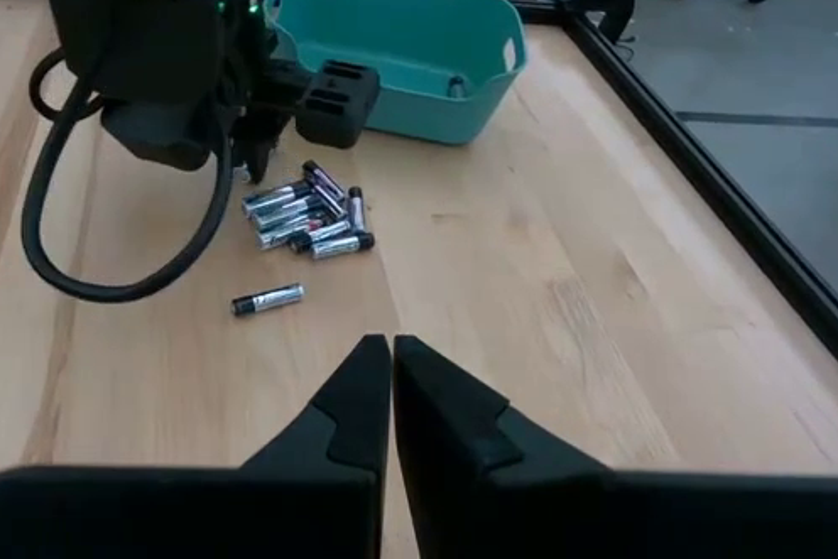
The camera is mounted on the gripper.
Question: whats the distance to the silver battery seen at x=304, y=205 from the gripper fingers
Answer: approx. 10.7 in

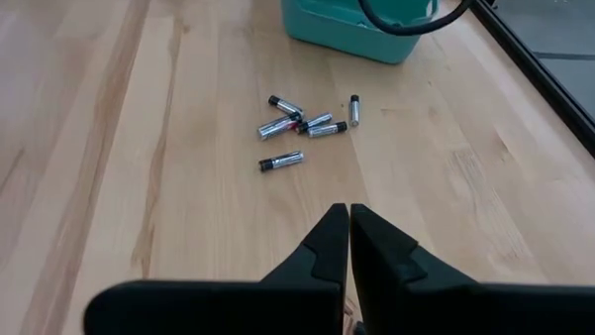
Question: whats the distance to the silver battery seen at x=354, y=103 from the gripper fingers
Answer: approx. 10.9 in

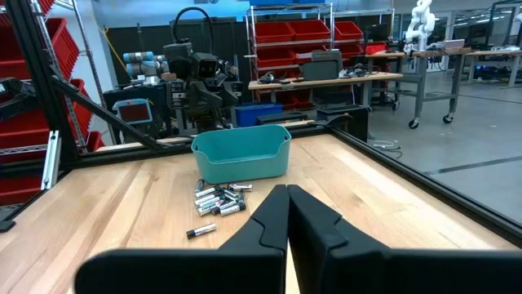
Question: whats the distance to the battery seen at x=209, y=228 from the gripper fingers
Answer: approx. 12.3 in

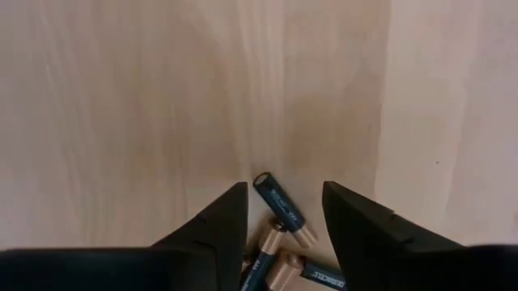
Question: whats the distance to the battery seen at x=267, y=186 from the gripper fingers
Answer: approx. 0.5 in

